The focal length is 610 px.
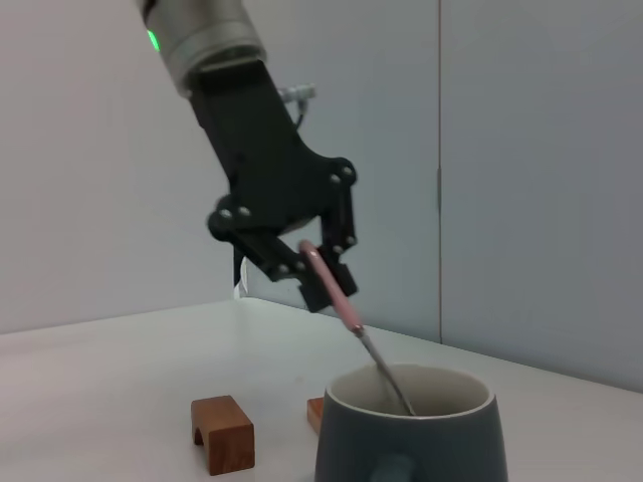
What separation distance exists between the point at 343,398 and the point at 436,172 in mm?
444

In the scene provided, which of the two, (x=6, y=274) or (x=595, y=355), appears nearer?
(x=595, y=355)

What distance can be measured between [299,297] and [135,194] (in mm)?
286

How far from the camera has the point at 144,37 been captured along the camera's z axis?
2.884 ft

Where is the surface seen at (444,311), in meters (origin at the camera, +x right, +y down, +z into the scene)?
(0.136, 0.082, 0.713)

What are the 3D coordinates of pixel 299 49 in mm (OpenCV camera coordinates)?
(-41, -276, 873)

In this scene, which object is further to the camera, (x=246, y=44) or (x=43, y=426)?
(x=43, y=426)

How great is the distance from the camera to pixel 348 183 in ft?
1.163

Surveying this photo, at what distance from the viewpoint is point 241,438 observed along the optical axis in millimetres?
397

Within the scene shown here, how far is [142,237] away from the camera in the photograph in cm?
89.7

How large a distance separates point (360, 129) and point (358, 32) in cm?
12.1

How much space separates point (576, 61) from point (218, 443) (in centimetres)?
45.8

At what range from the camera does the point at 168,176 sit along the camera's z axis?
3.011 ft

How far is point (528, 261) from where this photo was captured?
624 millimetres

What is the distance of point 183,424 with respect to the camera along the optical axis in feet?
1.570

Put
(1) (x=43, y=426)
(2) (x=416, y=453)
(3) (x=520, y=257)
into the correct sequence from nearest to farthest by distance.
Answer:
(2) (x=416, y=453) < (1) (x=43, y=426) < (3) (x=520, y=257)

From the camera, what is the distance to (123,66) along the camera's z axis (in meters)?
0.861

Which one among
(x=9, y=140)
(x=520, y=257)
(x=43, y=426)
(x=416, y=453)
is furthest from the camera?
(x=9, y=140)

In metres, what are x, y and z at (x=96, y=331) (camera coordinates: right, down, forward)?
(-0.298, 0.116, 0.790)

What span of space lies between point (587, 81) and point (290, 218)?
1.205 ft

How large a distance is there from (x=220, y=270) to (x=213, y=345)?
0.945 feet

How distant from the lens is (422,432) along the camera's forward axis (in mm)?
256

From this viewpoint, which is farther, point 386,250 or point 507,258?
point 386,250
